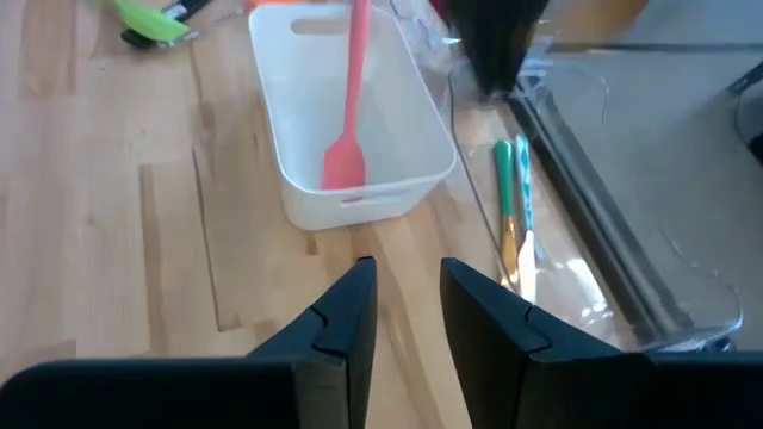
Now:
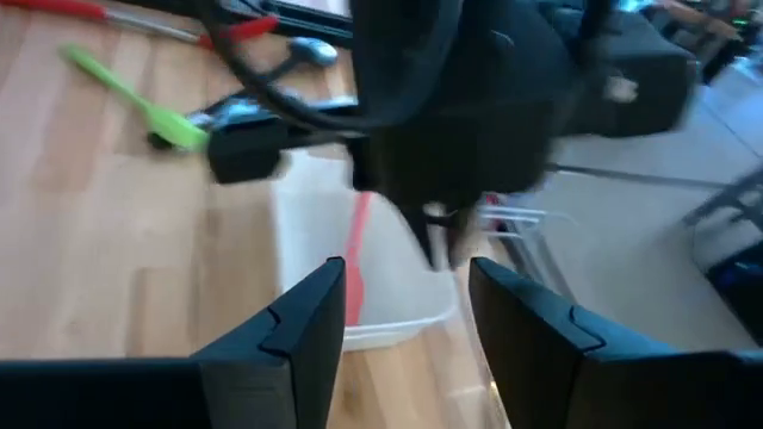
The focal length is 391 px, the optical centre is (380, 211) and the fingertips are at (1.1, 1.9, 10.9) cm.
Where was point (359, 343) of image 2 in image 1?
[367, 213]
